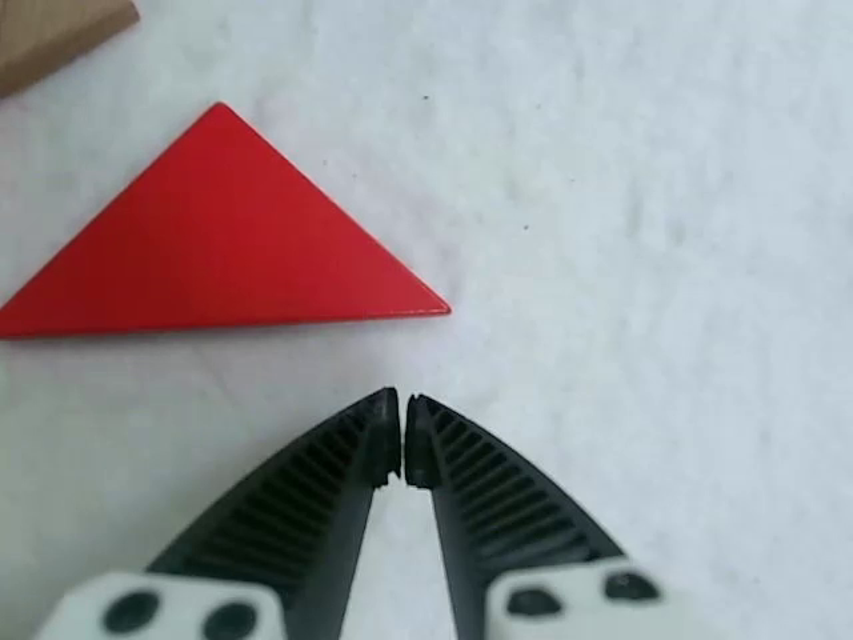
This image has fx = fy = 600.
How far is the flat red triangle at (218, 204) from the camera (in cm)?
13.3
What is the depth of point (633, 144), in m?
0.15
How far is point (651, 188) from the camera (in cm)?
15.3
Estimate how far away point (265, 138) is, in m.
0.14
